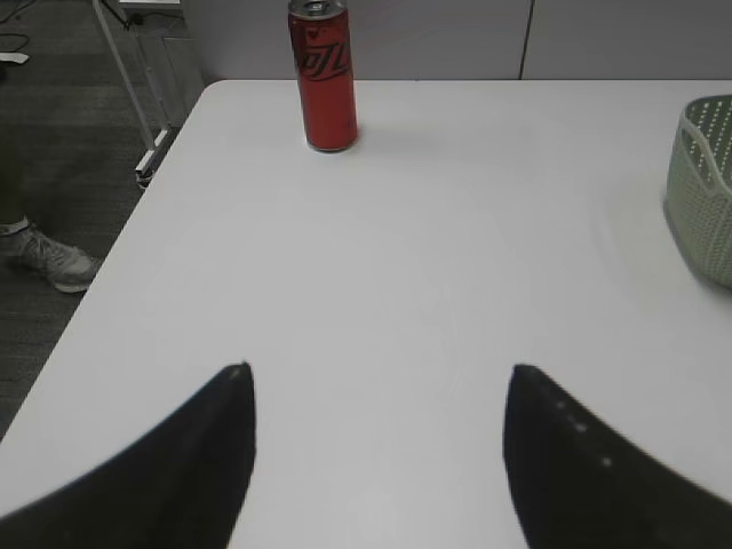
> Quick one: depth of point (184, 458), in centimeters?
8.1
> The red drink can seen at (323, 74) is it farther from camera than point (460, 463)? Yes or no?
Yes
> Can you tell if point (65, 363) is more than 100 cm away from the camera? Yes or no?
No
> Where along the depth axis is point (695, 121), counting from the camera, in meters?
0.458
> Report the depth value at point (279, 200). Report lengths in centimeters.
52.0
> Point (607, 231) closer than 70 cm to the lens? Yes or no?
Yes
